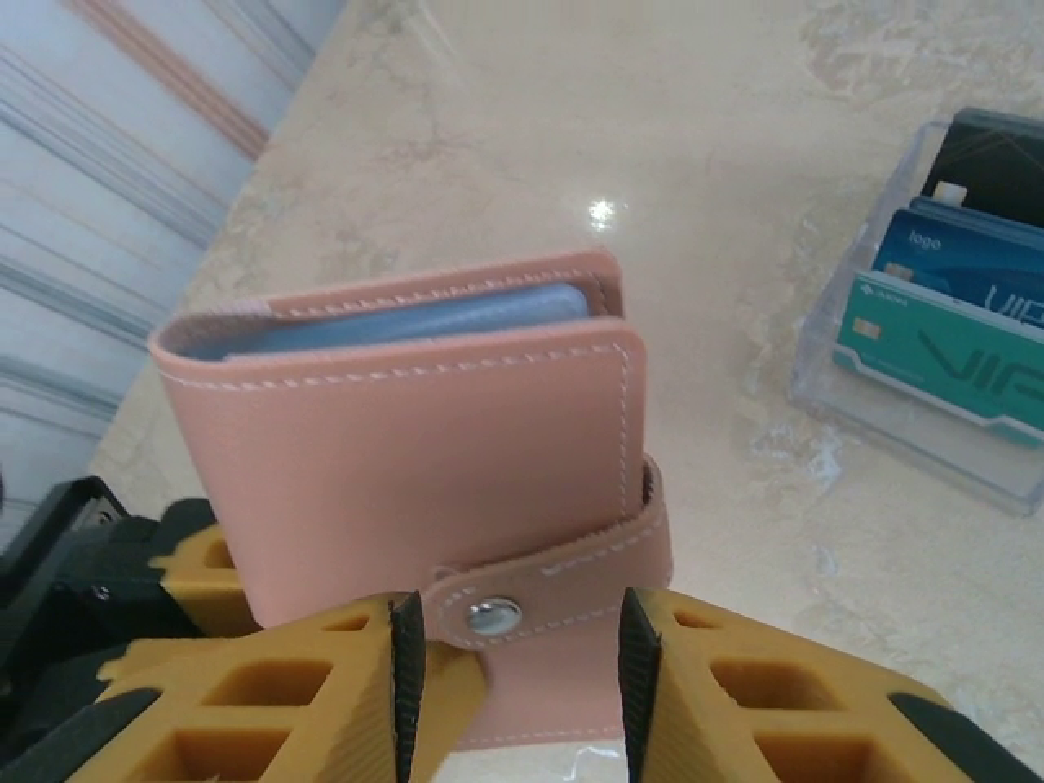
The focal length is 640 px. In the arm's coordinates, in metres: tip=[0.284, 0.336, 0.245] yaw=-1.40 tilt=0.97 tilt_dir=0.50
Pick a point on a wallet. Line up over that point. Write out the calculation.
Wallet: pixel (468, 468)
Where the gripper would land: (579, 630)
Gap right in the image ≈ -0.005 m
Gap up in the image ≈ 0.021 m
Image right, in the arm's axes = (cos(yaw), sin(yaw)) = (cos(-1.40), sin(-1.40)) = (0.170, -0.985)
Image up, in the arm's axes = (-sin(yaw), cos(yaw)) = (0.985, 0.170)
Move = gap right × image right + gap up × image up = -0.005 × (0.170, -0.985) + 0.021 × (0.985, 0.170) = (0.020, 0.008) m
Goal = tip + move = (0.284, 0.336) + (0.020, 0.008) = (0.304, 0.344) m
Length of the move = √(0.020² + 0.008²) = 0.022 m
Lined up before the move (within 0.02 m)? 0.022 ≥ 0.02, so no
